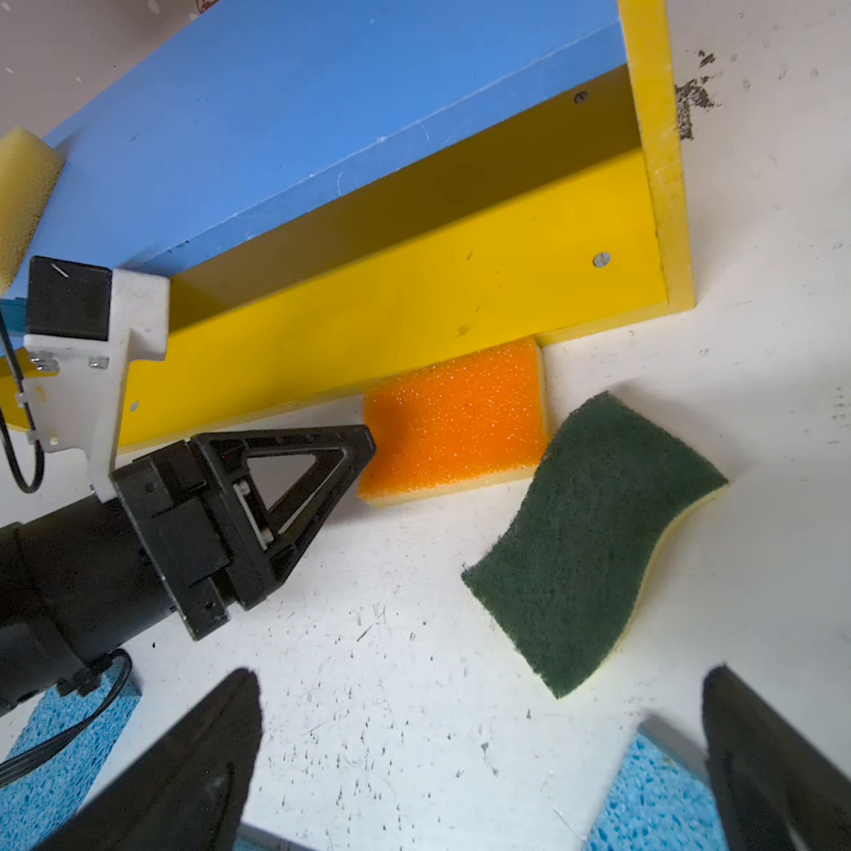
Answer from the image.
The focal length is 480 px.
To point the jaws dead-on at the wavy sponge at (8, 181), how much should they move horizontally and vertically in the gripper's own frame, in meters?
0.299 metres to the left; 0.079 metres up
fingertips to the green sponge at (557, 580) under 0.08 metres? Return a boolean.
false
does the gripper's pointing line pass within 0.05 metres of the orange-topped sponge at (457, 423)
Return a boolean.
true
In gripper-forward terms, how far away is the wavy sponge at (8, 181) from the tips, in meters?
about 0.265 metres
Give the depth of the orange-topped sponge at (457, 423) relative to the camera. Give it in meters.
about 0.264 metres
